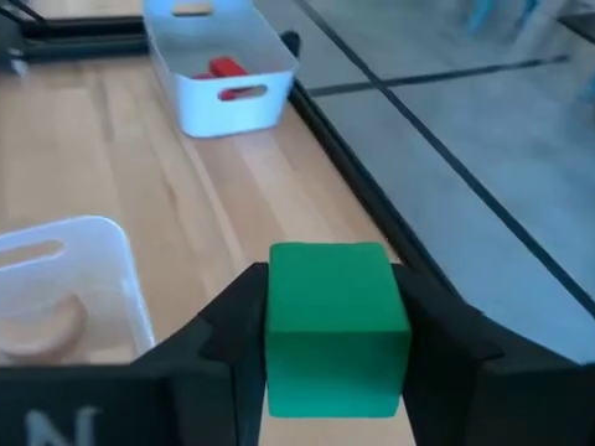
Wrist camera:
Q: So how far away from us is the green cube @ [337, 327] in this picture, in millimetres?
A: 82 millimetres.
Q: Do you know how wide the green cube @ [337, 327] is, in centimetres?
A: 2.9 centimetres.
